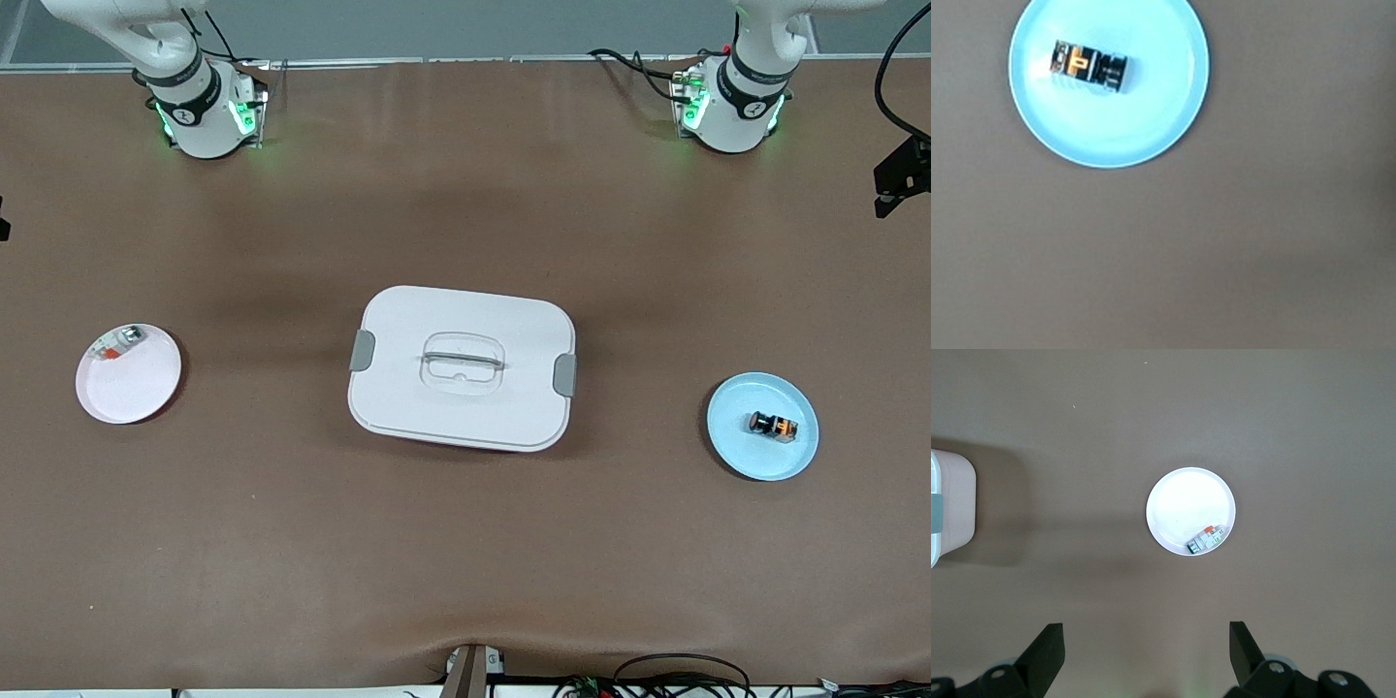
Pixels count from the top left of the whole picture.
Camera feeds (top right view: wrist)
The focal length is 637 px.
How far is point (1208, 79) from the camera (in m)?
0.599
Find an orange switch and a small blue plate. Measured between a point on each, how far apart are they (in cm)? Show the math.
Orange switch: at (1090, 66), depth ≈ 56.6 cm
Small blue plate: at (1134, 125), depth ≈ 60.3 cm
Gap across the image ≈ 6.3 cm
Depth gap = 60.3 - 56.6 = 3.7 cm
Distance = sqrt(gap across the image^2 + depth gap^2) = sqrt(6.3^2 + 3.7^2) = 7.3 cm
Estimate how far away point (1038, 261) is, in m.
0.635
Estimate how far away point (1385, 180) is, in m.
0.604
